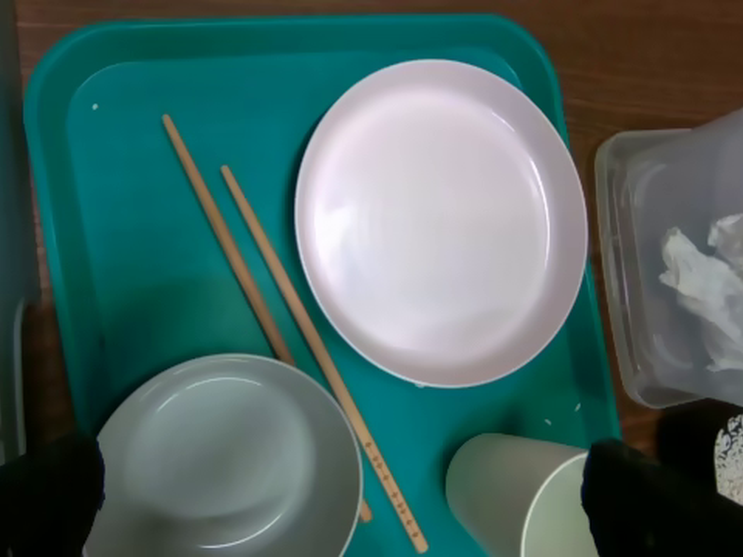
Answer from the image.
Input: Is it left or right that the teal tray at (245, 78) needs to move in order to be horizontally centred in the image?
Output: right
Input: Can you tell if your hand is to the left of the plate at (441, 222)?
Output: yes
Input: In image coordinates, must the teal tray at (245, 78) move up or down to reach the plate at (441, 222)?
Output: down
